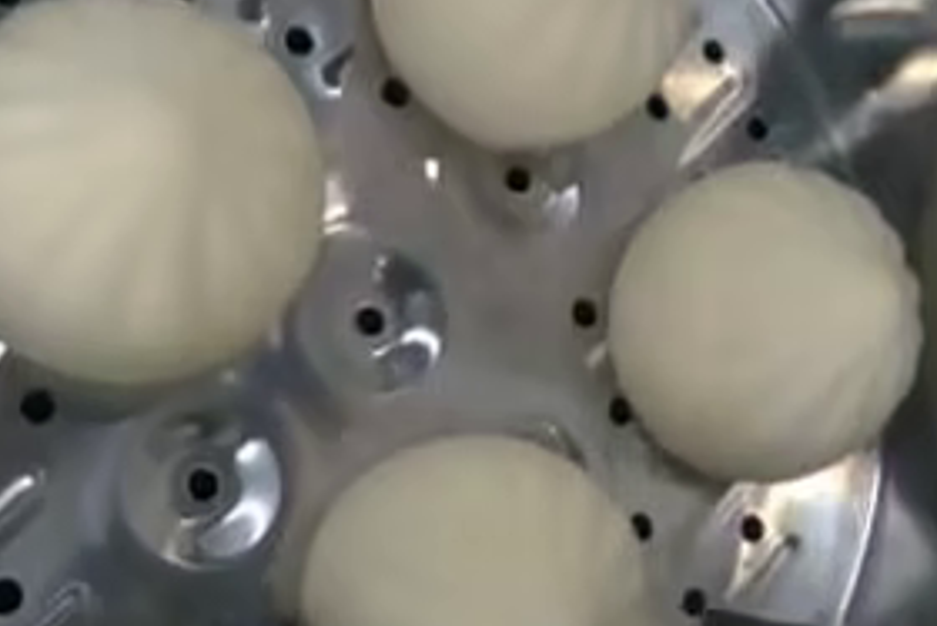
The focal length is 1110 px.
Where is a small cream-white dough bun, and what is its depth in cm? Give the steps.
Pixel: (118, 165)
Edges: (34, 355), (205, 14)
Span in pixels = sqrt((205 - 34)^2 + (355 - 14)^2) = 381 px
Physical span: about 6.7 cm
Depth = focal length * physical span / span in pixels = 1110 * 6.7 / 381 = 19.5 cm
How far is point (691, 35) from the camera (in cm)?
28.1
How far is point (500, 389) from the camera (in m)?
0.257
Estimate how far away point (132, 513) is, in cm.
22.6
